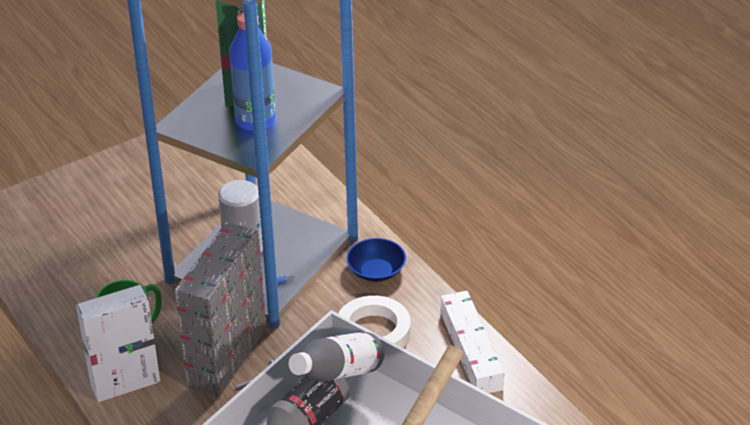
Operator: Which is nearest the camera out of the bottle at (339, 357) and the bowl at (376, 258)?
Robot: Closer: the bottle
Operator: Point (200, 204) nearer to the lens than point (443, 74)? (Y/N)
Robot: Y.
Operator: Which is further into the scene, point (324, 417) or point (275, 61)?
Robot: Point (275, 61), it's more distant.
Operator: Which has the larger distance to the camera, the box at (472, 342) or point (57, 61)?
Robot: Point (57, 61) is the more distant one.
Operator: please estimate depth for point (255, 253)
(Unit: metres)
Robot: Estimated at 2.41 m.
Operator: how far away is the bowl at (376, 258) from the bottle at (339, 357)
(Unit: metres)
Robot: Just about 0.40 m.
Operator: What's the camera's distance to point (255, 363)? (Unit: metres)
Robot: Close to 2.47 m.
